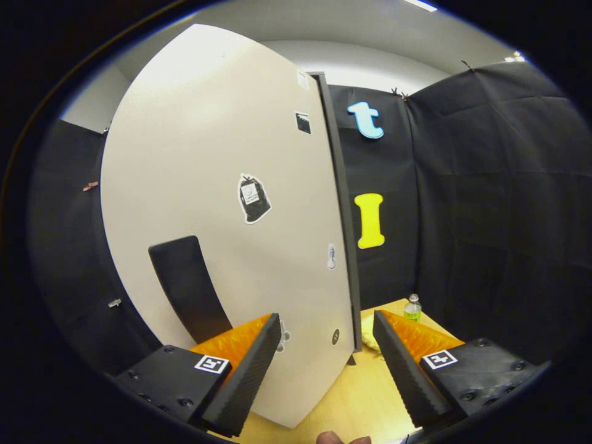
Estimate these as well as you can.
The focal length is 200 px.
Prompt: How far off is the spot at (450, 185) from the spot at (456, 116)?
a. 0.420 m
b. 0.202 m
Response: a. 0.420 m

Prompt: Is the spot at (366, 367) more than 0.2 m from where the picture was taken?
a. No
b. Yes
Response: b. Yes

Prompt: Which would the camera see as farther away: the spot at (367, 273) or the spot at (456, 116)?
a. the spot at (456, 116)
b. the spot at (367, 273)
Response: b. the spot at (367, 273)

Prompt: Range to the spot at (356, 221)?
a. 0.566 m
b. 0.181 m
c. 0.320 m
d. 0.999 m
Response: d. 0.999 m

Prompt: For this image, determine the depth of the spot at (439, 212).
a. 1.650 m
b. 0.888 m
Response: b. 0.888 m

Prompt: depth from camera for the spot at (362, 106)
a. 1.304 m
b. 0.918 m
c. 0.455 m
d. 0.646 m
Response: b. 0.918 m

